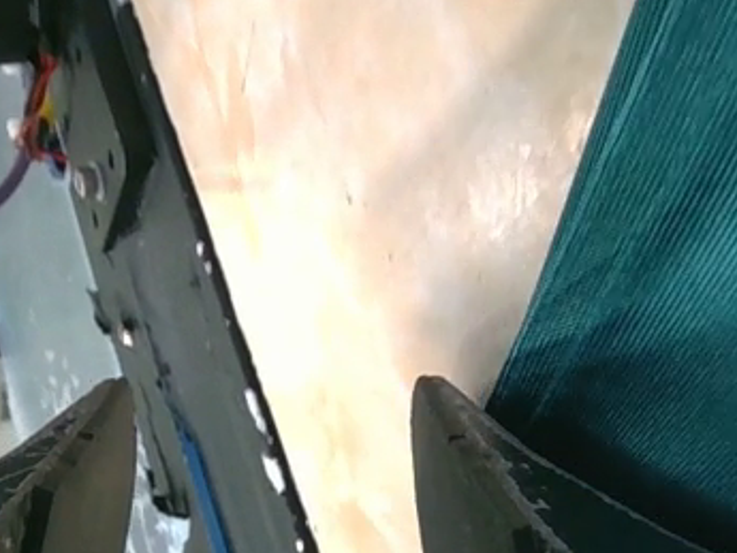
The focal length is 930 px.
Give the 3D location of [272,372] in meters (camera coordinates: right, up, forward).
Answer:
(-0.024, -0.024, 0.227)

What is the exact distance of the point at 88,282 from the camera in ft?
1.203

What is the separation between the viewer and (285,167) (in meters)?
0.197

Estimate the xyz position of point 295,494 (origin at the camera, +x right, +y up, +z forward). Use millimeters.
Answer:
(-19, -55, 232)

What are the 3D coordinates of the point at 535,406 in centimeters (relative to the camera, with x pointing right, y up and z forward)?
(2.3, -1.9, 13.4)

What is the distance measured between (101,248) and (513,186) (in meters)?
0.215

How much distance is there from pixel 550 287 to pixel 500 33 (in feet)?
0.115

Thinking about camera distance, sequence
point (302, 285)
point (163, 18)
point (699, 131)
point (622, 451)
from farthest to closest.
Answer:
point (163, 18) > point (302, 285) > point (622, 451) > point (699, 131)

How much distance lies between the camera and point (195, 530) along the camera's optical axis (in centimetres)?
29.6

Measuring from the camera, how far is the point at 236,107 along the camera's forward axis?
0.701 feet

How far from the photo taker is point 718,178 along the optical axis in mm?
97

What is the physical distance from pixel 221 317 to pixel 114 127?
0.068 meters

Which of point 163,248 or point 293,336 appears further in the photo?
point 163,248

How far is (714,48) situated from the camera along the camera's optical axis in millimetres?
93

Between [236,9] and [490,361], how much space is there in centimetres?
10.4

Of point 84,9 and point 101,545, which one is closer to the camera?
point 101,545

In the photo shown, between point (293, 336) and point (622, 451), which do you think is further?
point (293, 336)

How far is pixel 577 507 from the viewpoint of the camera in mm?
94

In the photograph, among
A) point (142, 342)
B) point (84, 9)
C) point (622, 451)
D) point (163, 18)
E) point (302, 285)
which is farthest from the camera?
point (142, 342)

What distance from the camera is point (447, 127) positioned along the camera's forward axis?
0.466ft

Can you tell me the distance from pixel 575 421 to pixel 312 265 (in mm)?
82

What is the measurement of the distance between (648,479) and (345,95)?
3.38 inches

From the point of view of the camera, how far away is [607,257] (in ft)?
0.372
